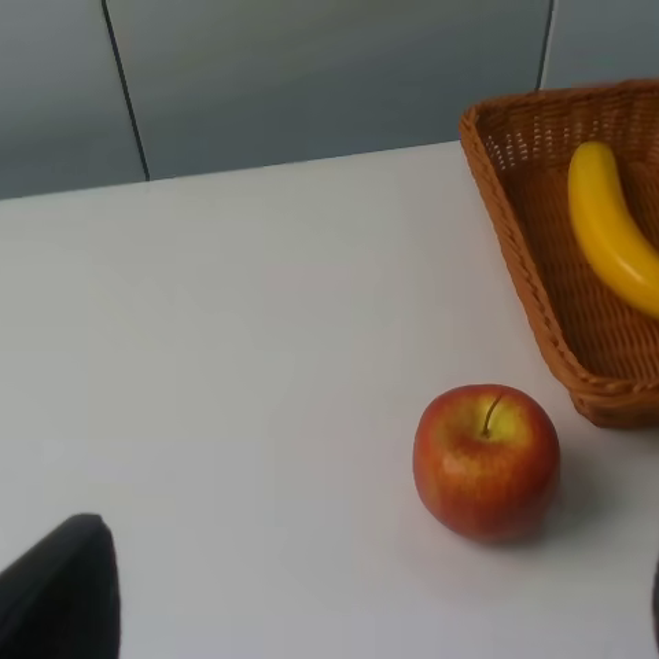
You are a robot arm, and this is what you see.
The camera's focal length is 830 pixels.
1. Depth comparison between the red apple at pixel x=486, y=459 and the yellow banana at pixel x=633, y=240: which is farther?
yellow banana
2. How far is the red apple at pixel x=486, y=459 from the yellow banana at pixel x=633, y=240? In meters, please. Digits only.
0.214
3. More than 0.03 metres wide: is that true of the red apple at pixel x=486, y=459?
yes
